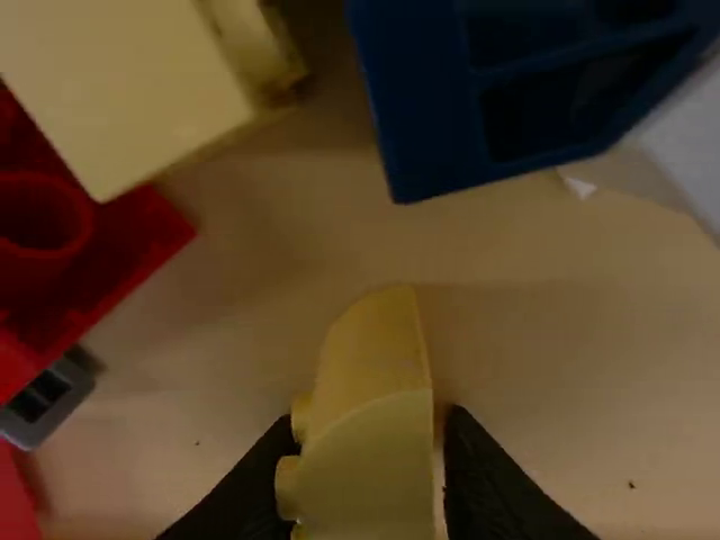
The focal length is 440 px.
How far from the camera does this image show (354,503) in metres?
0.068

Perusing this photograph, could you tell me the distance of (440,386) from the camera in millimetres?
91

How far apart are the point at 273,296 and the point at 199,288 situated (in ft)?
0.046

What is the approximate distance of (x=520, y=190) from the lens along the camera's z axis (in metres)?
0.076

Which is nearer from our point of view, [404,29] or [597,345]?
[404,29]

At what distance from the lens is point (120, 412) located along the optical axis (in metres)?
0.094

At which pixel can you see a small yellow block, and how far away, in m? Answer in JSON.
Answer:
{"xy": [371, 461], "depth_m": 0.065}

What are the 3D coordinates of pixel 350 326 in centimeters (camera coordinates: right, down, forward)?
(-0.3, 0.9, 7.9)

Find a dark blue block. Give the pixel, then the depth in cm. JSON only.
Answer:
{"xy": [433, 113], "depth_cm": 3.8}

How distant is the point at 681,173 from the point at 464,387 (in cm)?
6.4

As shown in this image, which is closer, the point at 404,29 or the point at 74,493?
the point at 404,29

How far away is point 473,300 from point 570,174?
2.9cm

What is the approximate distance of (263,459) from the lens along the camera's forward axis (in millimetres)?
71

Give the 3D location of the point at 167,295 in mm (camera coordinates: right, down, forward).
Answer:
(-39, 4, 83)

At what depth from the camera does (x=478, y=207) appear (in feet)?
0.252

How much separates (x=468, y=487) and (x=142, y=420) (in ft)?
0.227

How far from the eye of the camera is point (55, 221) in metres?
0.064

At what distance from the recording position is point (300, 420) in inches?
3.28

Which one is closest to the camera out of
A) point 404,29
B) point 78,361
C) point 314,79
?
point 404,29
